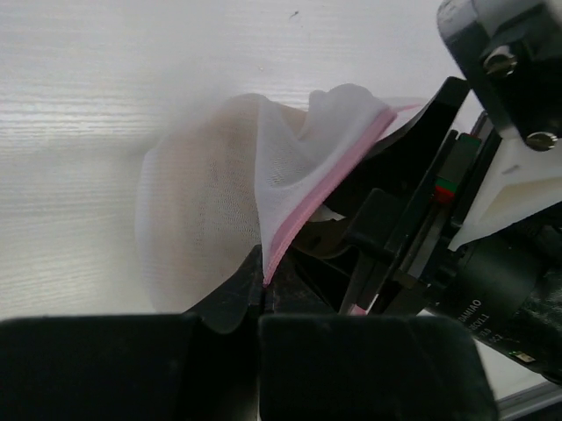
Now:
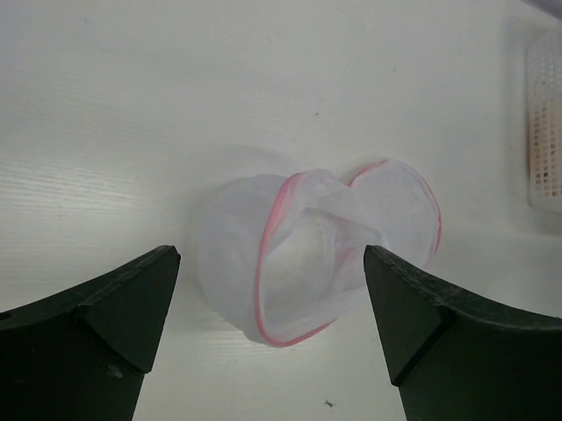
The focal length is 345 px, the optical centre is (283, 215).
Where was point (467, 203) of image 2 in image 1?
hidden
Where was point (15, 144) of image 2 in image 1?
out of view
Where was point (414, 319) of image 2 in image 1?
on the gripper
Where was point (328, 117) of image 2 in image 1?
[313, 14]
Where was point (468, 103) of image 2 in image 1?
out of view
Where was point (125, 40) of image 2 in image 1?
out of view
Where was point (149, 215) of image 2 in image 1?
[45, 223]
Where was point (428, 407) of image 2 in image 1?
on the gripper
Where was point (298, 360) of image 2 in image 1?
hidden
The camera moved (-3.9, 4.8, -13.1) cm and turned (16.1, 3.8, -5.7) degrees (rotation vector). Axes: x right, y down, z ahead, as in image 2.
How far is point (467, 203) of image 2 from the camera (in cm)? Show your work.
In image 1: hidden, so can't triangulate
Depth by eye ≈ 50.6 cm
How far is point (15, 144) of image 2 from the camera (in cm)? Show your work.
In image 1: out of view, so can't triangulate
Depth by eye ≈ 28.8 cm
